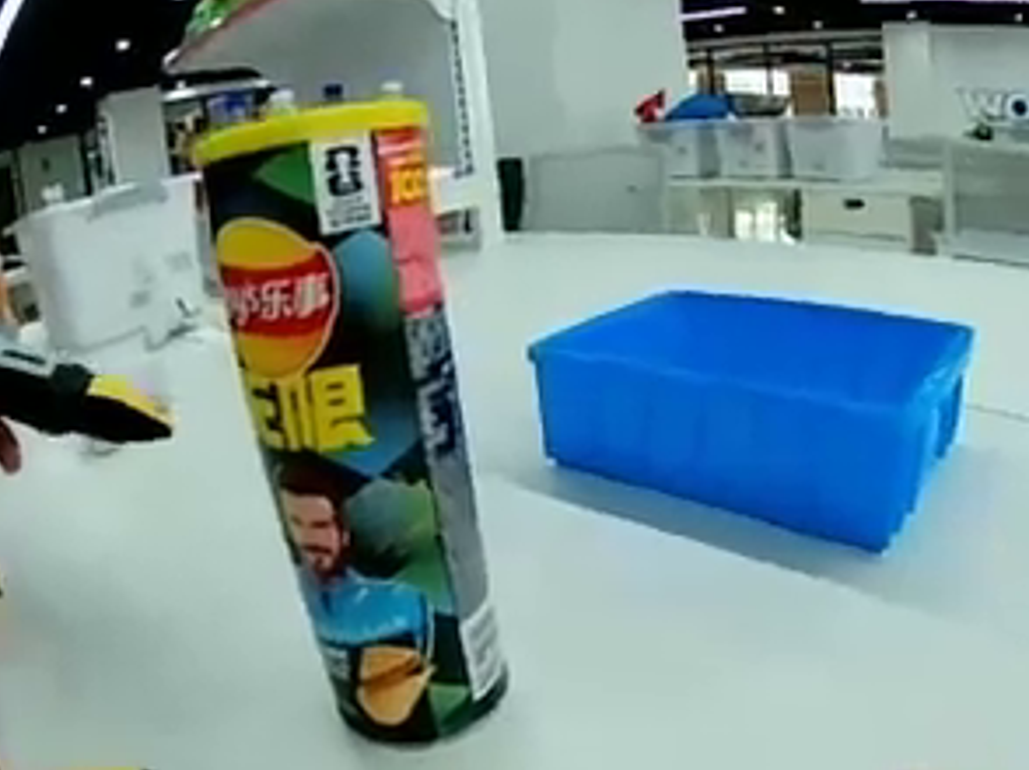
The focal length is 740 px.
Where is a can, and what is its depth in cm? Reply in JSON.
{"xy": [323, 218], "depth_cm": 17.6}
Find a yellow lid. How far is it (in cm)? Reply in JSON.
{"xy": [393, 113], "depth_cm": 17.8}
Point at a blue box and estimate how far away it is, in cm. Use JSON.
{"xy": [806, 414], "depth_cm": 31.7}
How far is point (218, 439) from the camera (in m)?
0.564
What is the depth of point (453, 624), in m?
0.232
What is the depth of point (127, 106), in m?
5.183
